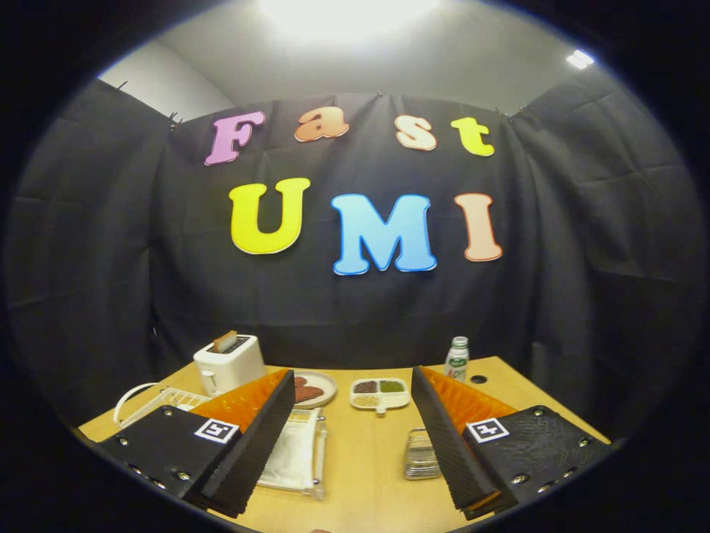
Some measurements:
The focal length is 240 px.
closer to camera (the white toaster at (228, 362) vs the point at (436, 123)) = the white toaster at (228, 362)
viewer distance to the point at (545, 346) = 67.5 centimetres
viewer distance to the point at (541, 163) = 72.5 centimetres
